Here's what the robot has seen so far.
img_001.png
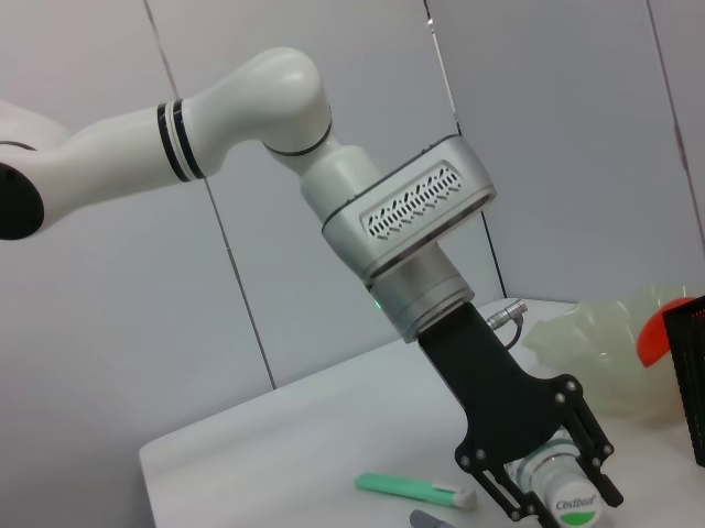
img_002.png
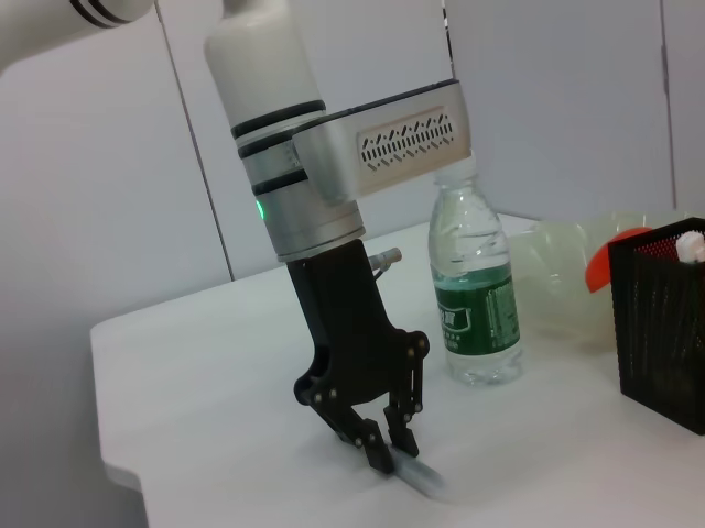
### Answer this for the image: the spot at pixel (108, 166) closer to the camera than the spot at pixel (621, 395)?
no

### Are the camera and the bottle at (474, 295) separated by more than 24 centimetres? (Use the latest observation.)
yes

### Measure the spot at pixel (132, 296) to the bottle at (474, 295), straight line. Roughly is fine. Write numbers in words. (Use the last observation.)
fifty-seven centimetres

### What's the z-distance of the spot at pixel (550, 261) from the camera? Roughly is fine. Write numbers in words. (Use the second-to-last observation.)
ninety-six centimetres

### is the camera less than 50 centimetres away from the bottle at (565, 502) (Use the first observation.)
yes

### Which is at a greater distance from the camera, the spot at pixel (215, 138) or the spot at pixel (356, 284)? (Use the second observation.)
the spot at pixel (215, 138)

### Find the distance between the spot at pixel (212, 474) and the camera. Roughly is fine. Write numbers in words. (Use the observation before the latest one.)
seventy-one centimetres

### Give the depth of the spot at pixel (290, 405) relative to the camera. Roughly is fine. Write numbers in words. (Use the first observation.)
eighty-six centimetres

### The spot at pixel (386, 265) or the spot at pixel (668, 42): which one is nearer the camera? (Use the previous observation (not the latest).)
the spot at pixel (386, 265)

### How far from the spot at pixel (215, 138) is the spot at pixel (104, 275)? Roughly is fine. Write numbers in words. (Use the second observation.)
twenty-four centimetres

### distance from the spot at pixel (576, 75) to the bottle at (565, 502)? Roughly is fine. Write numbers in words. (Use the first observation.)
fifty-five centimetres

